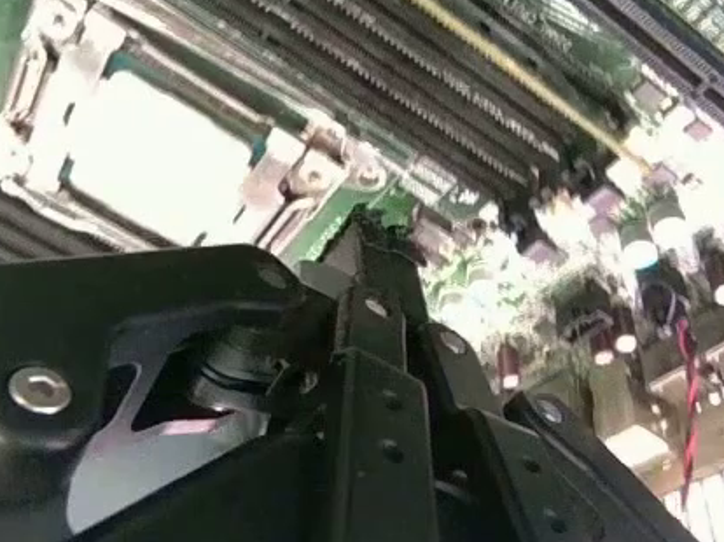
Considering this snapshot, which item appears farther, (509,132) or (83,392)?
(509,132)

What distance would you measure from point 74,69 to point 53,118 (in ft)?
0.06

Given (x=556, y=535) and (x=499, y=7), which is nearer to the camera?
(x=556, y=535)

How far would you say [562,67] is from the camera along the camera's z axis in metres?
0.15

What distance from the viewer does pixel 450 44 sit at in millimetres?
152

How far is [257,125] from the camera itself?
169mm

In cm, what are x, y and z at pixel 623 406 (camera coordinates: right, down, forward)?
(7.4, 3.9, 20.0)

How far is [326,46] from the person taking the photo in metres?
0.16

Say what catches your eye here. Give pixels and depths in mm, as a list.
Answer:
- cpu (161, 158): 175 mm

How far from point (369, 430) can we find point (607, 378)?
0.15 metres

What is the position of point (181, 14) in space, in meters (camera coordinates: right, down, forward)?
(-0.041, -0.058, 0.155)

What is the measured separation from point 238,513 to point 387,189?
123 mm

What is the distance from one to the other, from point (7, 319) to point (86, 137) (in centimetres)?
11.3

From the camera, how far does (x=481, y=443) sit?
94 mm

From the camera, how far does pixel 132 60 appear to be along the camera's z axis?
16.1cm

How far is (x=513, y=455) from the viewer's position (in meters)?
0.09

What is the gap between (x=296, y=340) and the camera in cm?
11.1

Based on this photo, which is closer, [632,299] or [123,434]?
[123,434]
